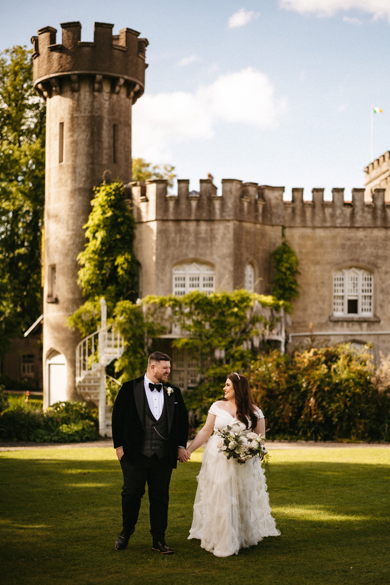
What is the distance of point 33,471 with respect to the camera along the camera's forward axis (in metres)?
11.4

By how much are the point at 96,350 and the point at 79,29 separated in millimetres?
10549

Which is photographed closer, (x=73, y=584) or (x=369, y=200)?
(x=73, y=584)

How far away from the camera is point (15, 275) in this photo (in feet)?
107

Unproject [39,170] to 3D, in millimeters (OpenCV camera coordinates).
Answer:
(-7561, -5934, 30734)

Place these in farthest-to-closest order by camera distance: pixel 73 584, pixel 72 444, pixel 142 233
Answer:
pixel 142 233
pixel 72 444
pixel 73 584

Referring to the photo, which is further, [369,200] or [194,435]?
[369,200]

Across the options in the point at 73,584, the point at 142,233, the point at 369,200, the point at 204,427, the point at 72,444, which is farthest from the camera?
the point at 369,200

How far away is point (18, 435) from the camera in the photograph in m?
17.4

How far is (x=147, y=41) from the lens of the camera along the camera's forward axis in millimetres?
22000

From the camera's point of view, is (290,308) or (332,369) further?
(290,308)

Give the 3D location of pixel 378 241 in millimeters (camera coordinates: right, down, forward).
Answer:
(6342, -1752, 21938)

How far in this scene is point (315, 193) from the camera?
21969mm

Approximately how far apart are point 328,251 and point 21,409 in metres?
11.4

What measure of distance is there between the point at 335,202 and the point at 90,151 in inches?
337

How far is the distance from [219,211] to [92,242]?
4.17m

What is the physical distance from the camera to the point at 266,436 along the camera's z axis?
16.7 metres

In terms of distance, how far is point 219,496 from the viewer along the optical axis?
6523 mm

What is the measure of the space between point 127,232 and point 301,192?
622 cm

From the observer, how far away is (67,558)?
625cm

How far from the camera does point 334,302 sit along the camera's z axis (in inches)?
859

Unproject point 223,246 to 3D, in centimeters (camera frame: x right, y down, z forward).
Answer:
(89, -145, 2003)

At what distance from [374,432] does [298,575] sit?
1148cm
